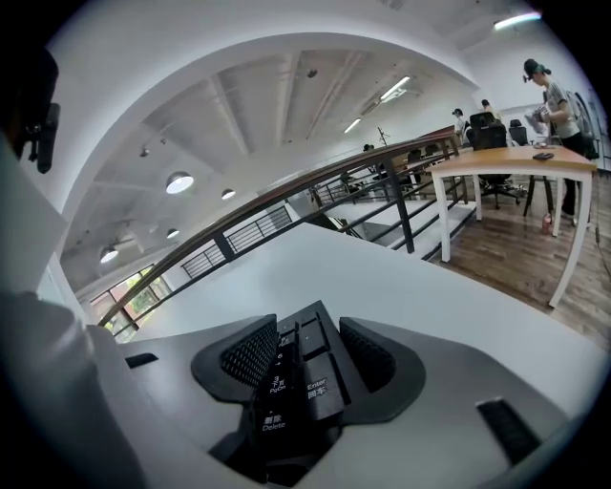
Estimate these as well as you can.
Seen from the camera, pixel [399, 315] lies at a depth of 103 millimetres.
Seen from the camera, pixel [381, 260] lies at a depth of 183 millimetres.
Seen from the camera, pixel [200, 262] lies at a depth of 4978 millimetres.
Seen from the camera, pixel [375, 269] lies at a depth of 173 millimetres.
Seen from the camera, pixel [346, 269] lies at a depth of 204 millimetres.
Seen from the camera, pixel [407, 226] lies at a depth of 984 millimetres.
